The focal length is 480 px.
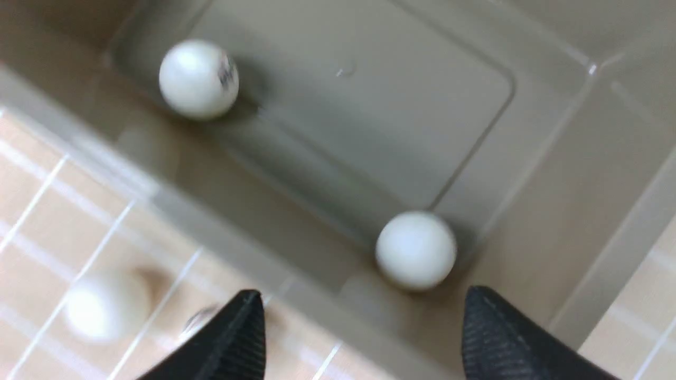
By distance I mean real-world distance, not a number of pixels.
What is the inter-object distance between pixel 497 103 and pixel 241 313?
21.4 centimetres

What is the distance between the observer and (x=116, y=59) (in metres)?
0.27

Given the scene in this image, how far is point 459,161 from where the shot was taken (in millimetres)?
268

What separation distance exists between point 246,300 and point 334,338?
3.18 inches

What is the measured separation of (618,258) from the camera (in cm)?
17.5

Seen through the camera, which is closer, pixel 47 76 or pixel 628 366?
pixel 47 76

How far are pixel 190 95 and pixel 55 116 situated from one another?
7.0 cm

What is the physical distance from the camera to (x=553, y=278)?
0.19 m

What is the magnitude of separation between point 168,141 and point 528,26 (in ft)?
0.67

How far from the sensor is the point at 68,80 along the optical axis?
21.6 centimetres

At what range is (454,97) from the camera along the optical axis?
269 mm

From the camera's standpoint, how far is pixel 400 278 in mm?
234

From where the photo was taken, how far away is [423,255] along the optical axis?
22.7 centimetres

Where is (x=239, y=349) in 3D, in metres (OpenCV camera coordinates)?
(-0.021, 0.029, 0.094)

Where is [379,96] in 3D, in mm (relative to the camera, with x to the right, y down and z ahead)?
(18, -58, 270)

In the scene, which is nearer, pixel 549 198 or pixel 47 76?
pixel 47 76

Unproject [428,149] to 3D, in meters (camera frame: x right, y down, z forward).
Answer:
(0.045, -0.028, 0.268)

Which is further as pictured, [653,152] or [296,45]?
[296,45]

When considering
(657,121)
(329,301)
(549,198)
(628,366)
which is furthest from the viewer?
(628,366)

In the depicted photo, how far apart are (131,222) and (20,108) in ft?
0.33

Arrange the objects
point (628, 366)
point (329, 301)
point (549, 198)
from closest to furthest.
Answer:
point (329, 301) < point (549, 198) < point (628, 366)

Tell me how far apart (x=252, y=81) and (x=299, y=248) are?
0.12m

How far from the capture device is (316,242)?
22.5 centimetres
